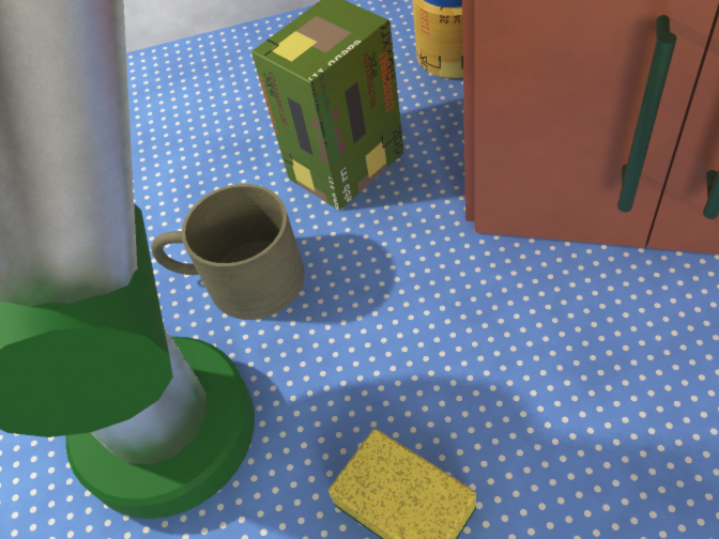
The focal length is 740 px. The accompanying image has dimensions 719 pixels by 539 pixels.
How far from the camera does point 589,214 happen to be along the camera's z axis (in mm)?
605

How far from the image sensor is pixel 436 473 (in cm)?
50.2

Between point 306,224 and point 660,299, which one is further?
point 306,224

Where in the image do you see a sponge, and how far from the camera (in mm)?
(401, 493), 497 mm

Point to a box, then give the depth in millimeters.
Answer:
[333,98], 602 millimeters

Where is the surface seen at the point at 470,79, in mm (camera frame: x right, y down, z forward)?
(81, -138, 537)

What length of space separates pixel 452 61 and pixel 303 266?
10.90 inches

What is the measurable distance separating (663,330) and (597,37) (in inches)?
9.51

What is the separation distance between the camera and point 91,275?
0.371m

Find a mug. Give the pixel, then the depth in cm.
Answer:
[236, 237], 66.9 cm

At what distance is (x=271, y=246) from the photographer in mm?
578

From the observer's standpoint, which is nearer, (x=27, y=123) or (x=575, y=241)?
(x=27, y=123)

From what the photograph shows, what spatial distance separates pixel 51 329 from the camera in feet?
1.191

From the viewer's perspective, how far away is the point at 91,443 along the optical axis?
0.545 meters

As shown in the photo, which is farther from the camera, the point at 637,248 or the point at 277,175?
the point at 277,175

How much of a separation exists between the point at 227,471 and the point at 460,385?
0.186 m

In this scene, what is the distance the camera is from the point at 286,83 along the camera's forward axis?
59.9 cm

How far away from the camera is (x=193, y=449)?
53.2 centimetres

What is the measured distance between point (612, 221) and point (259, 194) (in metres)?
0.294

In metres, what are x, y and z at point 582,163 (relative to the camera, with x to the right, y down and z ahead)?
(0.170, -0.081, 0.560)
